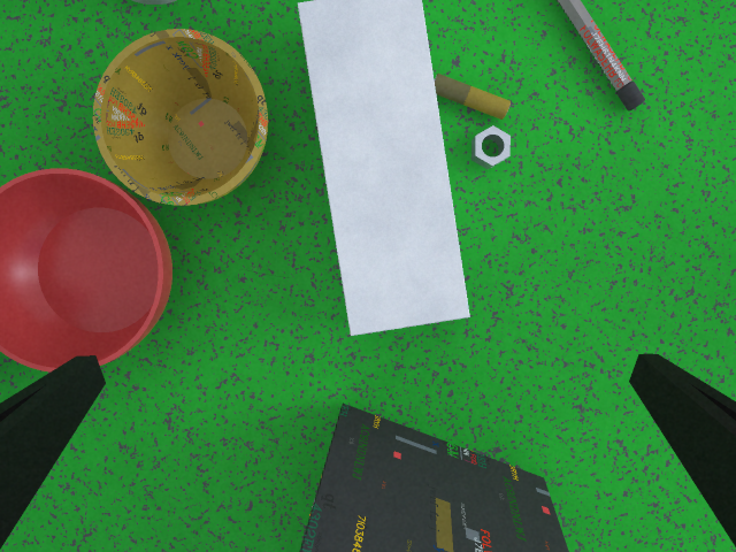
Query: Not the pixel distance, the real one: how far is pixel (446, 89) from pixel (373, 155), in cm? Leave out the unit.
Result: 6.4
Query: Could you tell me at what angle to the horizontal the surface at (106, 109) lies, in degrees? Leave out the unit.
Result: 77
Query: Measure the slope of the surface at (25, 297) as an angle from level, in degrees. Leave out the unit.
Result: 54
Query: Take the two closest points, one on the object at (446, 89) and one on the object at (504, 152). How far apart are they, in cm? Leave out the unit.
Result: 0.7
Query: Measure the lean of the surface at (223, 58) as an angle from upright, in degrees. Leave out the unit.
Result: 16
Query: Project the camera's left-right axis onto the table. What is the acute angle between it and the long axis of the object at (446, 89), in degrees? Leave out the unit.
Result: 21
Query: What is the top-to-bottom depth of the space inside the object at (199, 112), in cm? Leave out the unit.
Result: 3.6
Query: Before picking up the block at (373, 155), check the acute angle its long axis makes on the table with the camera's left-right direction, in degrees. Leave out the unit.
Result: 81
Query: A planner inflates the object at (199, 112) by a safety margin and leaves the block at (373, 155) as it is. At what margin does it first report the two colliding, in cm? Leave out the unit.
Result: 2.3
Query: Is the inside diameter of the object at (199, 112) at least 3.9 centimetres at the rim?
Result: Yes.
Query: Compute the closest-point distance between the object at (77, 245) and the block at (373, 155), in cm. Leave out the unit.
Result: 8.6
